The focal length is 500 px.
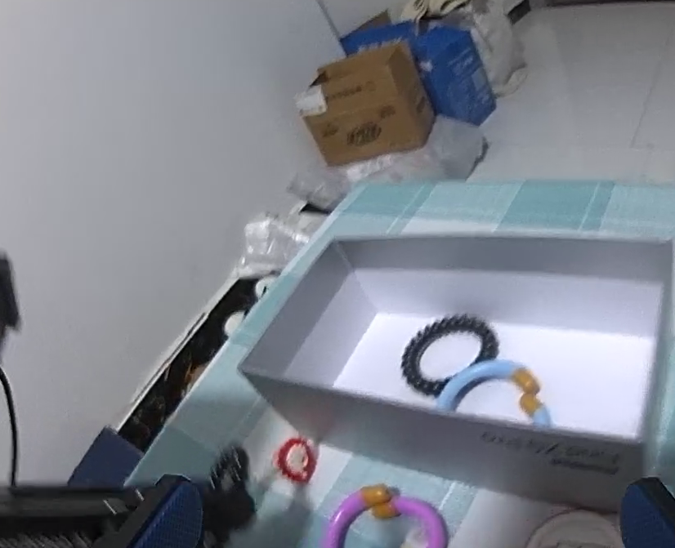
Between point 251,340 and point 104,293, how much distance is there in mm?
735

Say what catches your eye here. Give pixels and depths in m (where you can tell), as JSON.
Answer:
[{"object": "light blue ring", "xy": [494, 392]}, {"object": "white open box", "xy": [441, 421], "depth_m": 0.164}, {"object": "small red ring", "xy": [296, 461]}, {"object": "purple ring", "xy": [347, 539]}]

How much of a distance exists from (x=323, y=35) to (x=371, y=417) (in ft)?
4.223

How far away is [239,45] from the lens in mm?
1094

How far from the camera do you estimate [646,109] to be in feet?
3.569

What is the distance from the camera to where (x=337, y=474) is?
23.4 cm

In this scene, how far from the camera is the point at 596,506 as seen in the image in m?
0.157

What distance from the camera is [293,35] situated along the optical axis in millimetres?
1198

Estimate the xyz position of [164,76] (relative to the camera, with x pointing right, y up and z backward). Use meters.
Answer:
(-0.378, 0.426, -0.981)

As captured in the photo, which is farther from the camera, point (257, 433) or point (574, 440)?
point (257, 433)

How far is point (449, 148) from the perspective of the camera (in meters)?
1.141

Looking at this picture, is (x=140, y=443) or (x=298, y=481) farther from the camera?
(x=140, y=443)

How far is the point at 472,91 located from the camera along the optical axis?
4.280 ft

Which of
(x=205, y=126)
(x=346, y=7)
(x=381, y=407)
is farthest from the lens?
(x=346, y=7)

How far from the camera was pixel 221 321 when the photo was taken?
113.9 centimetres

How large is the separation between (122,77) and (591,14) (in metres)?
1.911

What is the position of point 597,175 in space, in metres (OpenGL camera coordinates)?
(0.553, 0.227, -0.977)

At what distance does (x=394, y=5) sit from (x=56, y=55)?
1.062 metres
